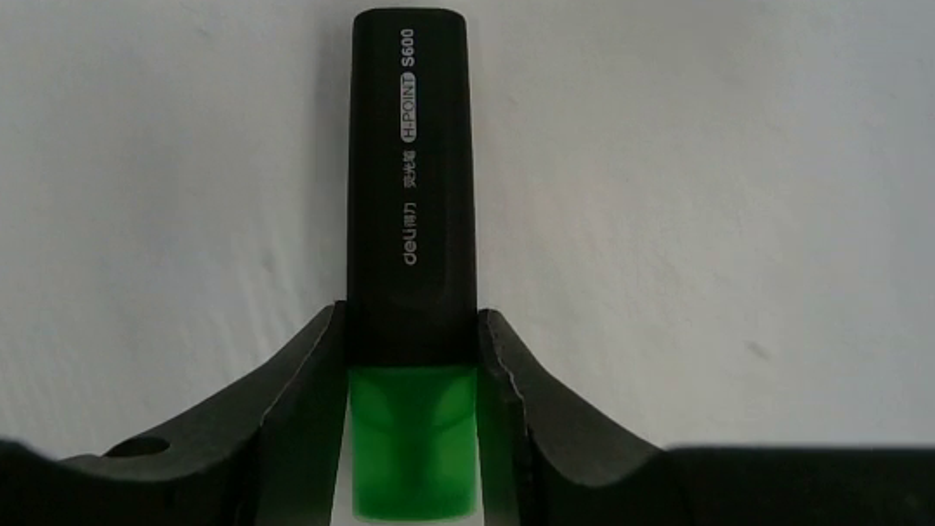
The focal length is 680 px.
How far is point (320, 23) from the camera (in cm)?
15.8
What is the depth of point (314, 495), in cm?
10.0
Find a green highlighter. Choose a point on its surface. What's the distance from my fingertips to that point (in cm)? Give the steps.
Where the fingertips would meet: pixel (414, 323), depth ~ 14.9 cm
Green highlighter: pixel (413, 256), depth ~ 13.7 cm
Ahead = object depth - fingertip depth = 13.7 - 14.9 = -1.2 cm
Right of the fingertips ~ 0.0 cm
Down from the fingertips ~ -1.5 cm
Straight-line distance = sqrt(ahead**2 + right**2 + down**2) = sqrt((-1.2)**2 + 0.0**2 + (-1.5)**2) = 1.9 cm
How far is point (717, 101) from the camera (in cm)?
16.2
